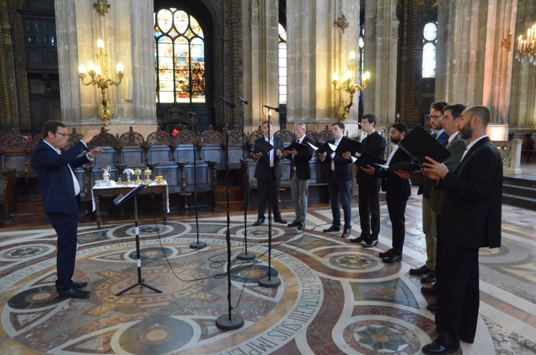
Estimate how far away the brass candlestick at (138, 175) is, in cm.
763.3
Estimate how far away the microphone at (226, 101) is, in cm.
412.5
